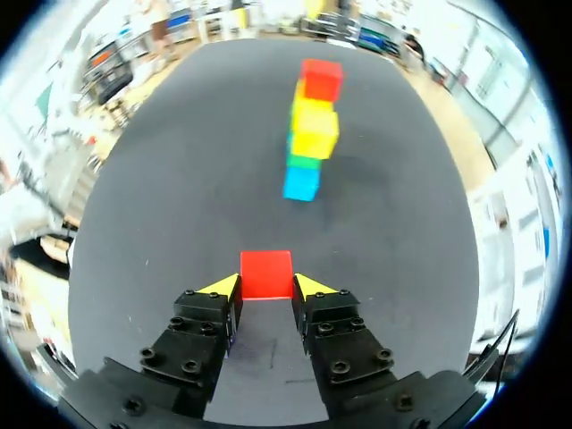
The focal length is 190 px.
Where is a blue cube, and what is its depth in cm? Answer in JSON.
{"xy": [302, 180], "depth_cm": 18.2}
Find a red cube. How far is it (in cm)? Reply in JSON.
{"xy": [323, 76], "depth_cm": 12.3}
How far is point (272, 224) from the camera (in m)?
0.20
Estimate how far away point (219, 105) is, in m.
0.28
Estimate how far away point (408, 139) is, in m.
0.25
